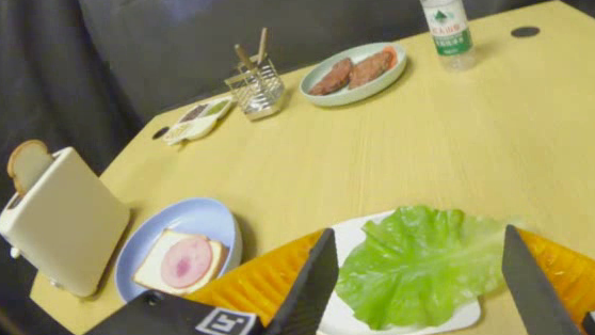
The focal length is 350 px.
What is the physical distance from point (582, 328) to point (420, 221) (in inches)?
8.88

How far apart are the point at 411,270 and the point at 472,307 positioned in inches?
2.39

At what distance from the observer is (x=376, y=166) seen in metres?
0.411

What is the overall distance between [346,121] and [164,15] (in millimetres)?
734

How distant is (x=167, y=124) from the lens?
3.150 ft

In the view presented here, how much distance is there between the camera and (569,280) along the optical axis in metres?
0.086

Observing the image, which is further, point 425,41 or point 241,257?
point 425,41

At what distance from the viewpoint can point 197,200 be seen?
48.2cm

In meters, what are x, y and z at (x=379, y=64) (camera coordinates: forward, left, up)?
(0.606, -0.146, 0.217)

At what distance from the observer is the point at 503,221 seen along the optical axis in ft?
0.845

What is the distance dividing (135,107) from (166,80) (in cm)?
18.9

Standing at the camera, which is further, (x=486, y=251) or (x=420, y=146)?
(x=420, y=146)

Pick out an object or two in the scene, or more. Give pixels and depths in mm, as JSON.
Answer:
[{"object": "wooden table", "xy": [589, 152], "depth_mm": 250}, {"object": "leafy greens", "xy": [417, 265], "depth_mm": 259}]

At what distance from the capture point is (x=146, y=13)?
0.908 meters

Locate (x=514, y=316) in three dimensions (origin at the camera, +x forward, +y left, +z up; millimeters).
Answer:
(192, -134, -130)

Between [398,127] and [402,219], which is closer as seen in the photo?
[402,219]

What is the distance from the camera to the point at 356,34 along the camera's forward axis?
0.831 metres

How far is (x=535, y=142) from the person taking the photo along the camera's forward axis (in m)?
0.302
